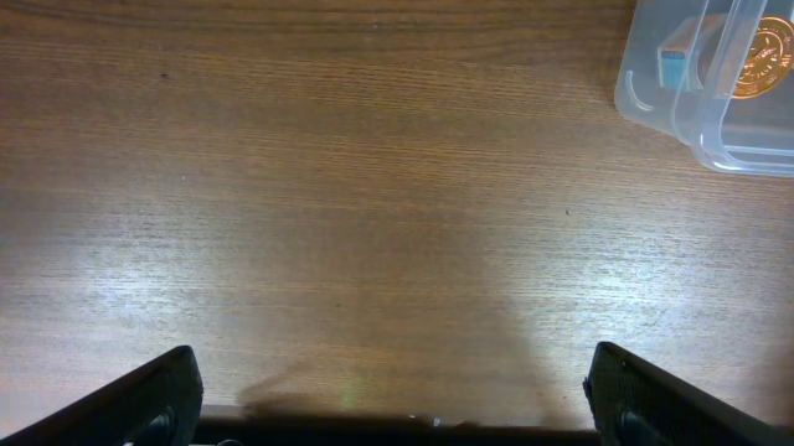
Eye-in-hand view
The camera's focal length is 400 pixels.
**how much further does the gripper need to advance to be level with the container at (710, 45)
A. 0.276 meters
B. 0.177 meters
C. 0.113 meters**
C

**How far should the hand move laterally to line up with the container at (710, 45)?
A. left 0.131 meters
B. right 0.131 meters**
B

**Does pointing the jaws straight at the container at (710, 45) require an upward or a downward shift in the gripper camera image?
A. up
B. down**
A

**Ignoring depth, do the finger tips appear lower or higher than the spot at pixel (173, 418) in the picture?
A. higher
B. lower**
A

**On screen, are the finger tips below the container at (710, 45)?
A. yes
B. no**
A

